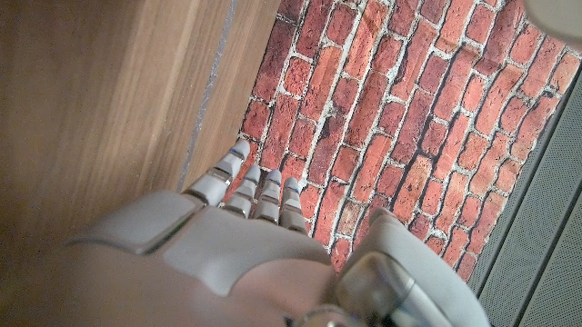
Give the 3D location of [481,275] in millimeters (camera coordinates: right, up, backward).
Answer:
(1136, -590, -1227)

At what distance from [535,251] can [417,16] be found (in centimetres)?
129.0

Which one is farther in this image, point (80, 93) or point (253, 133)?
point (253, 133)

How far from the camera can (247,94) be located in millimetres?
478

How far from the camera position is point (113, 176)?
5.97 inches

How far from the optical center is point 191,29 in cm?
18.5

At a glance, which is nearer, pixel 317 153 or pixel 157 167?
pixel 157 167

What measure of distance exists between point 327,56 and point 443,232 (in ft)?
1.918

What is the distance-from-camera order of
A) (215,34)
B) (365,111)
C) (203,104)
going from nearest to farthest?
(215,34)
(203,104)
(365,111)

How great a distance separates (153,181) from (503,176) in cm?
86.8

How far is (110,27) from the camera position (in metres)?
0.112

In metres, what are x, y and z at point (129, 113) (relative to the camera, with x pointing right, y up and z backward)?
(-0.120, 0.039, -0.146)

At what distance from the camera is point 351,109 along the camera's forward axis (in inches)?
21.70

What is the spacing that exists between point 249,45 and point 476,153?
0.669m

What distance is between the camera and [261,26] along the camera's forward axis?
0.402m

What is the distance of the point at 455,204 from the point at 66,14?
0.793 meters

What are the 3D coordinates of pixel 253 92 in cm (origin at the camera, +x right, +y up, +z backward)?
(-10.6, 18.6, -51.7)

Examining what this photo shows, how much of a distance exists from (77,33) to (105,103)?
0.037 meters

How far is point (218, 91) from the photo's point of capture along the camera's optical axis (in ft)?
0.969

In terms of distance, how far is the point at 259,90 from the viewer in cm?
51.8

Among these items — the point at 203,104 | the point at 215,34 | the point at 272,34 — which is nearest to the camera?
the point at 215,34

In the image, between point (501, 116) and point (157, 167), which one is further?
point (501, 116)

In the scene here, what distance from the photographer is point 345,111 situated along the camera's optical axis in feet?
1.802
